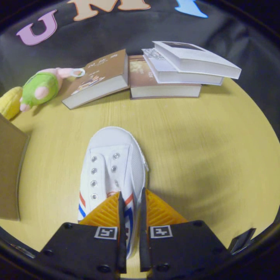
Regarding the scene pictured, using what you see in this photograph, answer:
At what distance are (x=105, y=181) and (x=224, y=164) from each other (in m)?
0.196

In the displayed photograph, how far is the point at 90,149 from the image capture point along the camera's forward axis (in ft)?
0.551

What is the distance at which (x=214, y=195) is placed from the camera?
0.159 metres

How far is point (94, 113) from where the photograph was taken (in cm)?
27.0

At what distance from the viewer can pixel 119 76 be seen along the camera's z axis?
8.82 inches

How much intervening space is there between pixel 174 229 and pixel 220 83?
13.70 inches

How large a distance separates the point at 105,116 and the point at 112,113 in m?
0.015

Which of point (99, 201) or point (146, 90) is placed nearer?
point (99, 201)

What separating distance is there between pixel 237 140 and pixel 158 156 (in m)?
0.178

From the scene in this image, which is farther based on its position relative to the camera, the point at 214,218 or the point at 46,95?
the point at 46,95

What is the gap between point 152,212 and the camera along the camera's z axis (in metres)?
0.096

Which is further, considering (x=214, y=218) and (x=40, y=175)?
(x=40, y=175)

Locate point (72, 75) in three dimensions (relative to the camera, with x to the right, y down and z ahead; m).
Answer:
(-0.198, -0.225, 0.295)

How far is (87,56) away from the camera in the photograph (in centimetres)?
52.6

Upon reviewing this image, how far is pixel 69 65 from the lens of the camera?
553 mm

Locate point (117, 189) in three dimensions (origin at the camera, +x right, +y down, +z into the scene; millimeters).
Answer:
(-26, 65, 133)

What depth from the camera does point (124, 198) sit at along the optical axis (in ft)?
0.408
